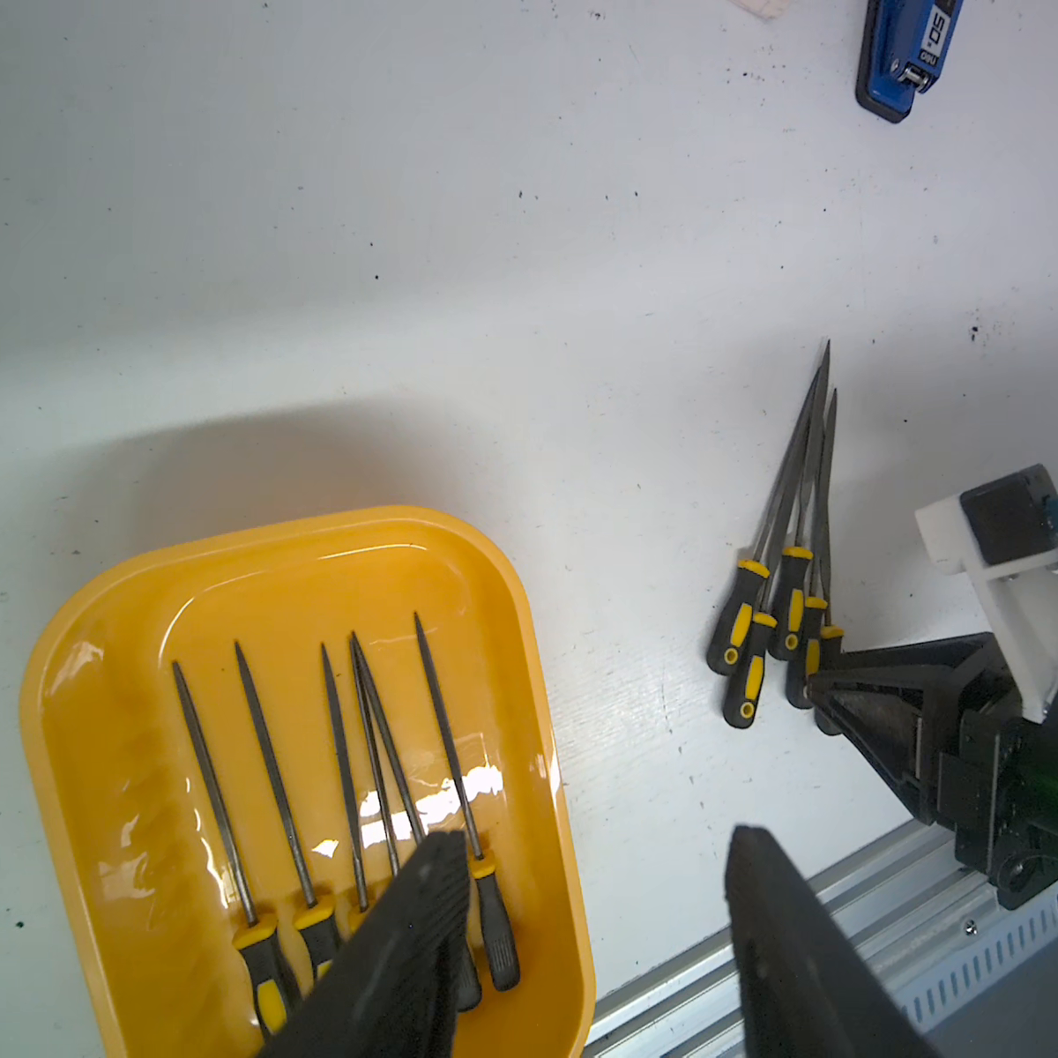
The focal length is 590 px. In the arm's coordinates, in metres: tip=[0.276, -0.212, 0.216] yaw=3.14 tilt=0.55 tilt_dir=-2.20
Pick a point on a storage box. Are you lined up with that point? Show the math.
Storage box: at (279, 587)
Spot straight below the gripper: (461, 619)
Error right in the image ≈ -0.079 m
Error up in the image ≈ 0.019 m
Image right, in the arm's axes = (cos(yaw), sin(yaw)) = (cos(3.14), sin(3.14)) = (-1.000, 0.002)
Image up, in the arm's axes = (-sin(yaw), cos(yaw)) = (-0.002, -1.000)
Move = error right × image right + error up × image up = -0.079 × (-1.000, 0.002) + 0.019 × (-0.002, -1.000) = (0.079, -0.019) m
New position = tip + move = (0.276, -0.212) + (0.079, -0.019) = (0.355, -0.231) m
Distance to move = √(0.079² + (-0.019)²) = 0.081 m
Lined up (within 0.02 m)? 0.081 ≥ 0.02, so no
